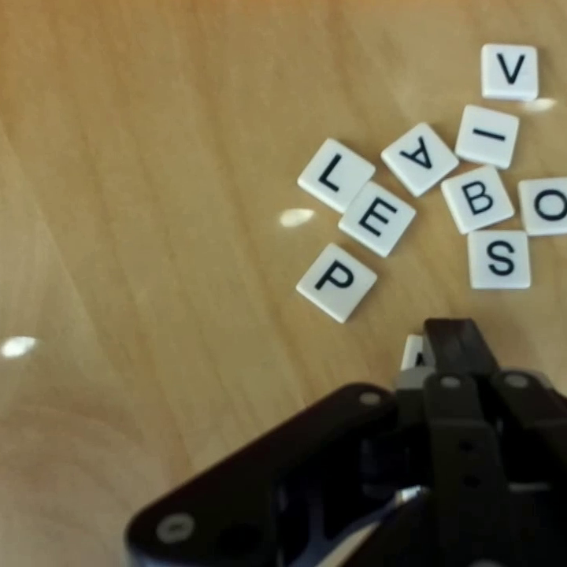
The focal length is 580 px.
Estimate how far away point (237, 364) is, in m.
0.177
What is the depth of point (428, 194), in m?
0.190
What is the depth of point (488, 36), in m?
0.201
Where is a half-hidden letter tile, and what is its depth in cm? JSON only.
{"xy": [412, 352], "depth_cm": 17.9}
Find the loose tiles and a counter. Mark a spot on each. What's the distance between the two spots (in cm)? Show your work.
Loose tiles: at (436, 168), depth ≈ 18.7 cm
Counter: at (77, 196), depth ≈ 18.4 cm
Gap in the image plane ≈ 11.5 cm
Depth gap = 18.7 - 18.4 = 0.3 cm
Total distance = √(gap in the image plane² + depth gap²) = √(11.5² + 0.3²) = 11.5 cm
